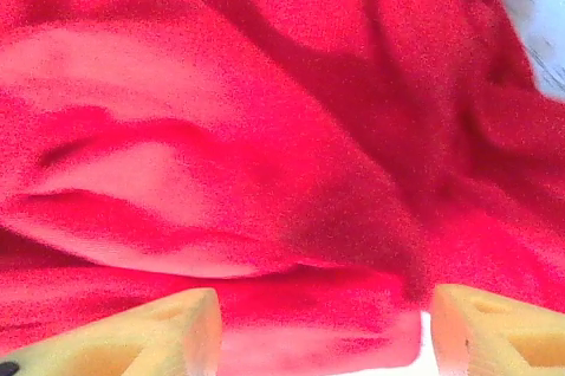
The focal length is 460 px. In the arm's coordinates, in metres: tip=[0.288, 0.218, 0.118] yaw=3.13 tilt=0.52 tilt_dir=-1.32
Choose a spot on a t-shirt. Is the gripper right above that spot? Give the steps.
T-shirt: at (329, 322)
Spot straight below the gripper: (348, 256)
Offset right in the picture ≈ -0.006 m
Offset up in the picture ≈ -0.020 m
Picture right, in the arm's axes = (cos(yaw), sin(yaw)) = (cos(3.13), sin(3.13)) = (-1.000, 0.012)
Picture up, in the arm's axes = (-sin(yaw), cos(yaw)) = (-0.012, -1.000)
Move = offset right × picture right + offset up × picture up = -0.006 × (-1.000, 0.012) + (-0.020) × (-0.012, -1.000) = (0.006, 0.020) m
Goal = tip + move = (0.288, 0.218) + (0.006, 0.020) = (0.294, 0.238) m
Length of the move = √(0.006² + 0.020²) = 0.021 m
Lined up (within 0.02 m)? 0.021 ≥ 0.02, so no
